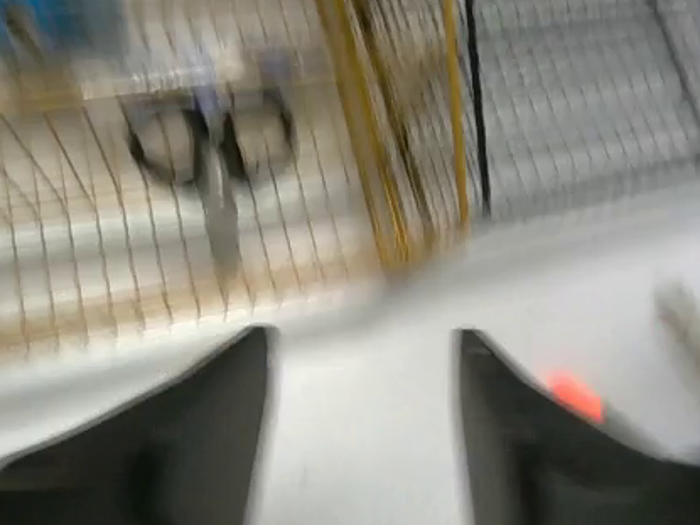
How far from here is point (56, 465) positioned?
0.074m

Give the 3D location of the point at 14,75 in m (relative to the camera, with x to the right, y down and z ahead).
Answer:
(-0.183, -0.102, 0.370)

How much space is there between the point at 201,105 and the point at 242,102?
23mm

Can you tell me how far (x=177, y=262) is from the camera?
37.4 cm

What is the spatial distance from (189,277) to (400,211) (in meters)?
0.125

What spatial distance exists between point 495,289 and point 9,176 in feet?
0.932

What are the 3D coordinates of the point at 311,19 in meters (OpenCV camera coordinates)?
(-0.024, -0.151, 0.413)

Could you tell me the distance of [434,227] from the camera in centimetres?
35.0

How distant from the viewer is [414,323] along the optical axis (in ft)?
1.297

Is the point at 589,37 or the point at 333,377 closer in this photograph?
the point at 333,377

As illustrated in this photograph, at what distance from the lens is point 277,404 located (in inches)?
14.56

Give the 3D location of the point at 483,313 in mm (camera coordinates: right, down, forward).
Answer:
(83, 31, 406)

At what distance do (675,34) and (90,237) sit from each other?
16.89 inches

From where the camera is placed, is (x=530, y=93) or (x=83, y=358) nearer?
(x=83, y=358)

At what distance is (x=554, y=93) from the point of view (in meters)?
0.446

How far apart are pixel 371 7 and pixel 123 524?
340 mm

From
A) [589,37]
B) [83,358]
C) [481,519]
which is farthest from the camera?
[589,37]

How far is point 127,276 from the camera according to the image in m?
0.367

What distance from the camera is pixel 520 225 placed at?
0.423m

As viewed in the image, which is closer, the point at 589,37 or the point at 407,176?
the point at 407,176

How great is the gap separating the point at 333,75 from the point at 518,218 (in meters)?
0.148

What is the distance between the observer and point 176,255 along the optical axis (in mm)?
375

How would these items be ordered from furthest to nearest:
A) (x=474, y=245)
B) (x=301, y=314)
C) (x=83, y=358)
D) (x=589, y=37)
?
(x=589, y=37), (x=474, y=245), (x=301, y=314), (x=83, y=358)
